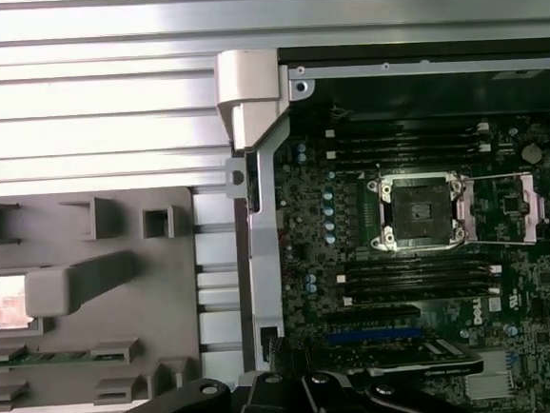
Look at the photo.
Question: In this photo, does the spot at pixel column 507, row 301 lie less than 50 cm from the point the shot was taken from?
Answer: yep

Question: how far away is the spot at pixel column 200, row 127 from the spot at pixel column 22, row 386
Answer in a sentence.
Answer: The Euclidean distance from the spot at pixel column 22, row 386 to the spot at pixel column 200, row 127 measures 30.6 cm.

Question: Guess how far the spot at pixel column 51, row 346 is from the lens. Answer in a sentence.
Answer: The z-distance from the camera to the spot at pixel column 51, row 346 is 36.3 cm.

Question: Depth reading at the spot at pixel column 200, row 127? Answer in a sentence.
Answer: From the lens, the spot at pixel column 200, row 127 is about 38.1 cm away.

Question: Estimate how far from the lens the spot at pixel column 352, row 341 is. Answer in a sentence.
Answer: In camera coordinates, the spot at pixel column 352, row 341 has a depth of 35.3 cm.

